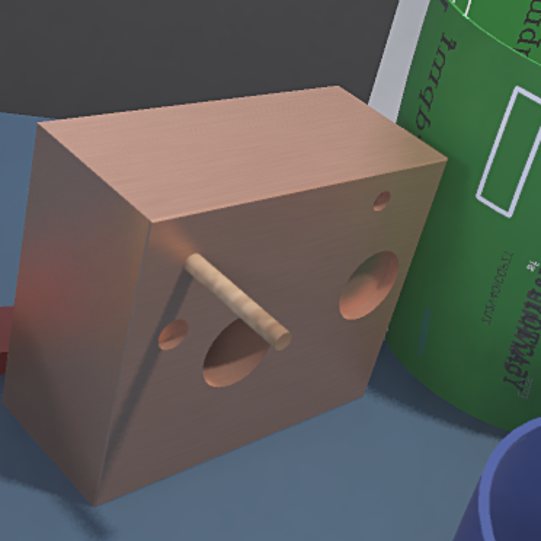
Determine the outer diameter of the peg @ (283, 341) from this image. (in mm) About 5mm
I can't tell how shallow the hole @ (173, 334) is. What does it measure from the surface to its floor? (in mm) About 4mm
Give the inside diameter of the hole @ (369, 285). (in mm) About 25mm
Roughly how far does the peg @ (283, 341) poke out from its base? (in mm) About 35mm
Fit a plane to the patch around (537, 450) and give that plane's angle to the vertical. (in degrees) About 0 deg
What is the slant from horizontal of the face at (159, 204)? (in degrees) About 0 deg
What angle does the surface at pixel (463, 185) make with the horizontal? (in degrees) About 87 deg
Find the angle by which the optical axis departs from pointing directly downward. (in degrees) About 59 deg
